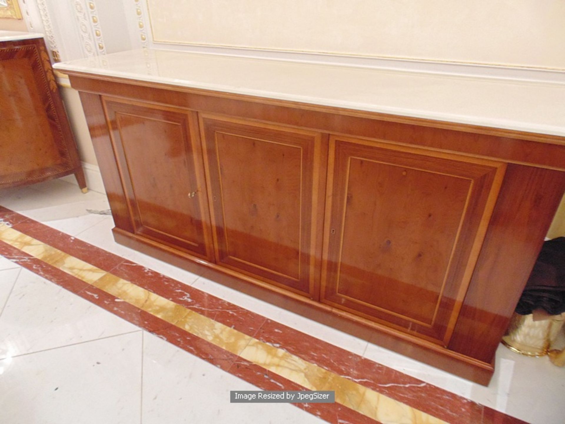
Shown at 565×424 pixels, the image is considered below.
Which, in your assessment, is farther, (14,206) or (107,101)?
(14,206)

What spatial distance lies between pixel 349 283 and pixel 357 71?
0.82 metres

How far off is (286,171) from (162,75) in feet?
1.94

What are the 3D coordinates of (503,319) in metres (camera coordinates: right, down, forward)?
(0.70, 0.34, 1.24)

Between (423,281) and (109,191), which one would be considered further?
(109,191)

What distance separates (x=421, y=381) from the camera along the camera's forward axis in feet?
4.67

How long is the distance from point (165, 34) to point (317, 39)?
863mm

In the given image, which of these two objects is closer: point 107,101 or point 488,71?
point 488,71

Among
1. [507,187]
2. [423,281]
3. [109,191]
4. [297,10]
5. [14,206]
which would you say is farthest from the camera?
[14,206]

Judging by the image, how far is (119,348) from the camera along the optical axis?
1561mm

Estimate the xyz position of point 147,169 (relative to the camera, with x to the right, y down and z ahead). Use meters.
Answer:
(-0.61, -0.19, 1.77)

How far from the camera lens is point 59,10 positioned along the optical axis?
7.00 ft

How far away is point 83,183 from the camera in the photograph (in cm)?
267

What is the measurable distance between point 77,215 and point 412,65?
2.11m

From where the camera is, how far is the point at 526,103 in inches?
43.8

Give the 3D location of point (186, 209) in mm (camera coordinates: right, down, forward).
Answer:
(-436, -10, 1771)

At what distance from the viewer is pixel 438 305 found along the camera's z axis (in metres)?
1.35

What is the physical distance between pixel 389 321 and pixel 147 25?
1.87m

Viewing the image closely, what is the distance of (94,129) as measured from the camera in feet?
5.97

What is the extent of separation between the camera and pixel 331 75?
1.46 m

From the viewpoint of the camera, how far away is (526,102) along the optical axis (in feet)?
3.68

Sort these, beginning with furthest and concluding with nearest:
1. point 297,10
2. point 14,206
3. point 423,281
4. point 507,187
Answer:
point 14,206, point 297,10, point 423,281, point 507,187

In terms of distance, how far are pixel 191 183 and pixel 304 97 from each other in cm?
71
